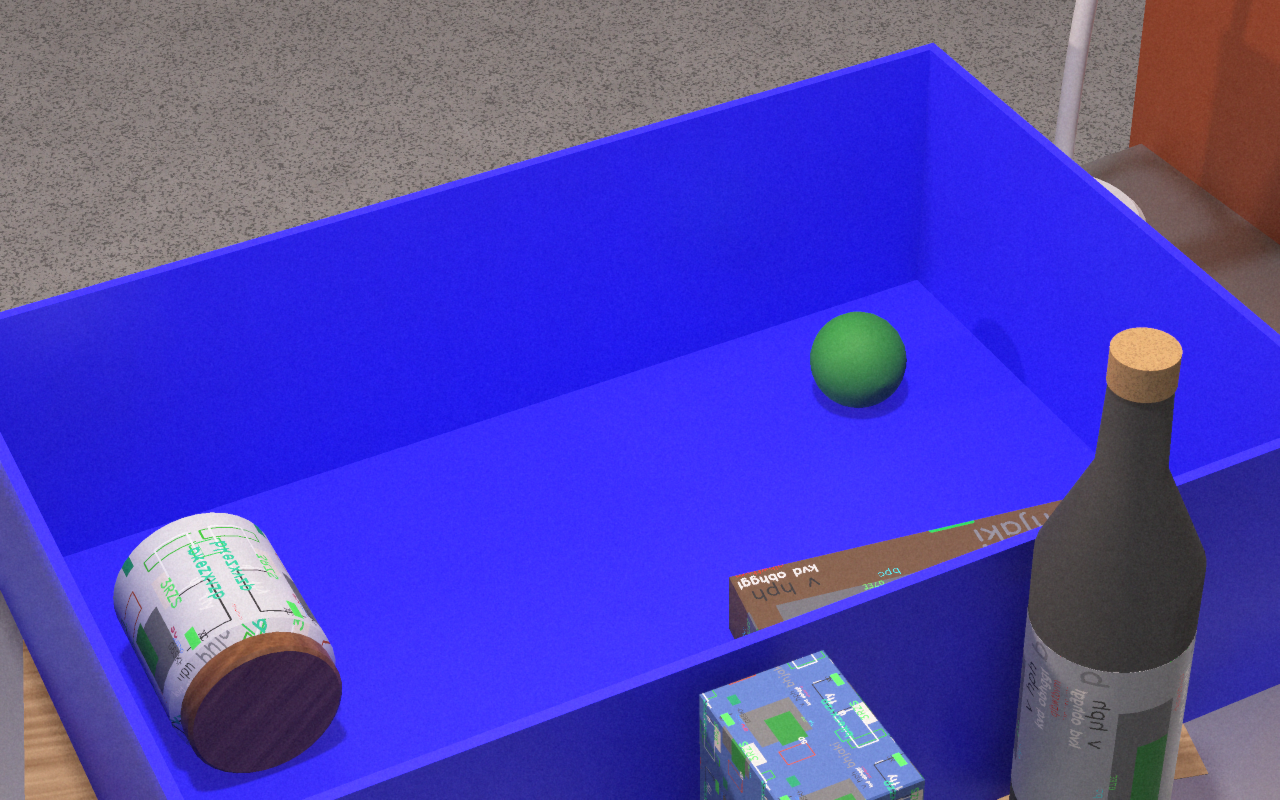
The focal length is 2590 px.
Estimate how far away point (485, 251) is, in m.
1.460
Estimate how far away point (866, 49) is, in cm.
308.4
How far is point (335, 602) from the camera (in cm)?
140.9
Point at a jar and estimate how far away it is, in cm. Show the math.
Position in the image: (228, 642)
Edge pixels: (162, 528), (293, 757)
Size in the image = √((293 - 162)² + (757 - 528)²) = 264 px
True size ≈ 13.5 cm
Distance = focal length × true size / size in the image = 2590 × 13.5 / 264 = 132.4 cm
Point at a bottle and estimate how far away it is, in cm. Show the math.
Position in the image: (1113, 603)
Edge pixels: (1033, 559), (1204, 576)
Size in the image = √((1204 - 1033)² + (576 - 559)²) = 172 px
True size ≈ 7.4 cm
Distance = focal length × true size / size in the image = 2590 × 7.4 / 172 = 111.4 cm
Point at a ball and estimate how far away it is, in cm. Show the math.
Position in the image: (858, 359)
Edge pixels: (824, 325), (892, 393)
Size in the image = √((892 - 824)² + (393 - 325)²) = 96 px
True size ≈ 5.6 cm
Distance = focal length × true size / size in the image = 2590 × 5.6 / 96 = 151.1 cm
